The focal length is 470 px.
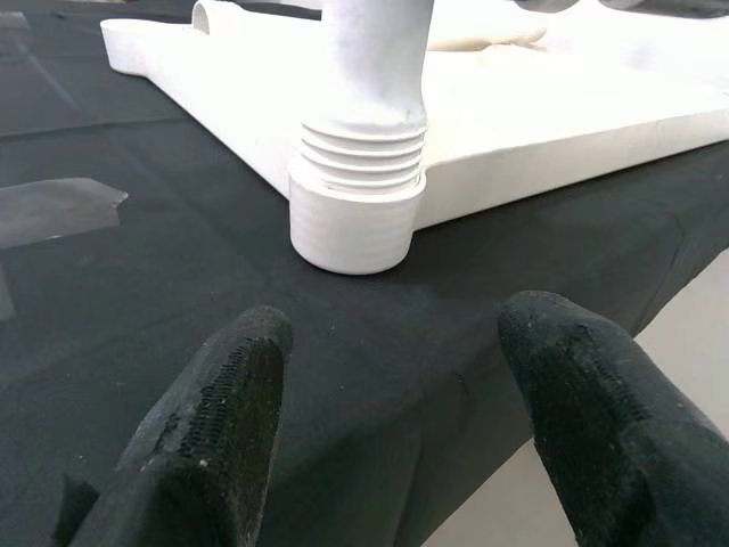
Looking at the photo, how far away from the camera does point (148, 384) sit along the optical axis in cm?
14.0

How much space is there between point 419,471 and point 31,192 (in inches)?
8.92

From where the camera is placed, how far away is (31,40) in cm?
45.7

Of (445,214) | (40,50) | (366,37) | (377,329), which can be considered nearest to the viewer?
(366,37)

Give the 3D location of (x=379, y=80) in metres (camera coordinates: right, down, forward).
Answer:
(0.004, -0.064, 0.152)

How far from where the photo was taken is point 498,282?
0.211 metres

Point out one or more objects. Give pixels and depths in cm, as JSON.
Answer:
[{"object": "round threaded socket", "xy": [355, 218], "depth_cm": 17.7}]

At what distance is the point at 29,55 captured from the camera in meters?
0.417

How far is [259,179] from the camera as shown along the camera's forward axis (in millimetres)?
269

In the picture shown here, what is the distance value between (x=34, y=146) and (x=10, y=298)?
0.147 metres

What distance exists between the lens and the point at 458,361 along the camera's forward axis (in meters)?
0.166

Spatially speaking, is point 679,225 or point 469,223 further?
point 679,225

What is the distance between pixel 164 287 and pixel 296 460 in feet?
0.312

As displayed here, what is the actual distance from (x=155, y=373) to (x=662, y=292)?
0.332 meters

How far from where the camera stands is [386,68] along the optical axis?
0.151 meters

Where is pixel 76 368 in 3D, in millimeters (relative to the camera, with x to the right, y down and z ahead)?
(-91, 30, 142)

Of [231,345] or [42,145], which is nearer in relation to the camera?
[231,345]

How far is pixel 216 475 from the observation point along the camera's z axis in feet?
0.193
